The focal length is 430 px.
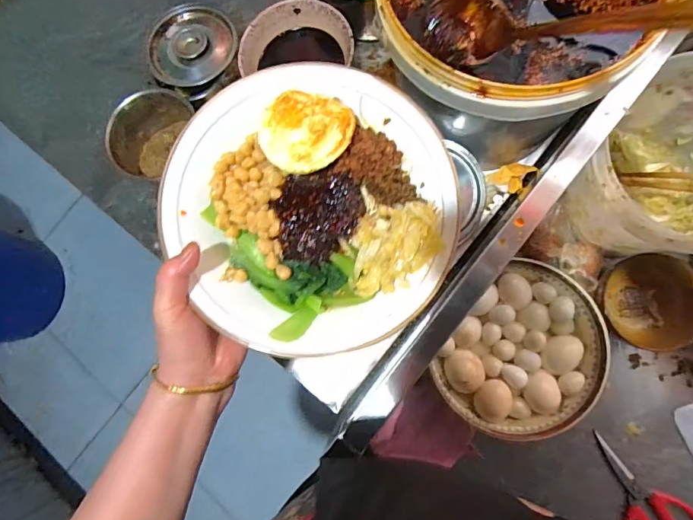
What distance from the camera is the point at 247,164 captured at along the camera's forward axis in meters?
0.35

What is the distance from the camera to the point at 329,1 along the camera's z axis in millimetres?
536

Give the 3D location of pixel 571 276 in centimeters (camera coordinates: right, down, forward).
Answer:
(27.5, 2.0, 52.8)

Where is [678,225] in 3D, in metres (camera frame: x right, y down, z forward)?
(0.425, -0.044, 0.556)

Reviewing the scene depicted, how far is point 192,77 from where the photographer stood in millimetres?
539

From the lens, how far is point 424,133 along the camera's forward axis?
0.33 m

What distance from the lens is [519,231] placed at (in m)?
0.42

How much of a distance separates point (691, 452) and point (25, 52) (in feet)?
3.29

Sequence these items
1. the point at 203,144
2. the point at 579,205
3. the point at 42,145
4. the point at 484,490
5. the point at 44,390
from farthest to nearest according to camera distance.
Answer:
the point at 44,390 → the point at 42,145 → the point at 579,205 → the point at 203,144 → the point at 484,490

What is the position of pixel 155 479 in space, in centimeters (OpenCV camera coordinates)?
(-13.9, 16.0, 30.7)

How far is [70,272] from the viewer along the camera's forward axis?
139.1 centimetres

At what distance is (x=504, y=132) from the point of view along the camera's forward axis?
1.561ft

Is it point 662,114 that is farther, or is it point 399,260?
point 662,114

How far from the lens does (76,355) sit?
141.2 cm

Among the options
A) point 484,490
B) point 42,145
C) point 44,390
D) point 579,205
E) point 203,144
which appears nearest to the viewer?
point 484,490

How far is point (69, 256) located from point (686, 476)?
1.61 m

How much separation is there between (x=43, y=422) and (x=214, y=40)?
4.455ft

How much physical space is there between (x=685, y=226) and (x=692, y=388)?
211mm

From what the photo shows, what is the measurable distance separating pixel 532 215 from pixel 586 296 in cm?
17.0

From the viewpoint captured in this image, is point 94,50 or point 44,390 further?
point 44,390

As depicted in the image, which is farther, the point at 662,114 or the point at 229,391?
the point at 662,114

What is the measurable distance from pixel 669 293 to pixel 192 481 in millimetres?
591

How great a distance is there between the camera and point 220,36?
538 millimetres
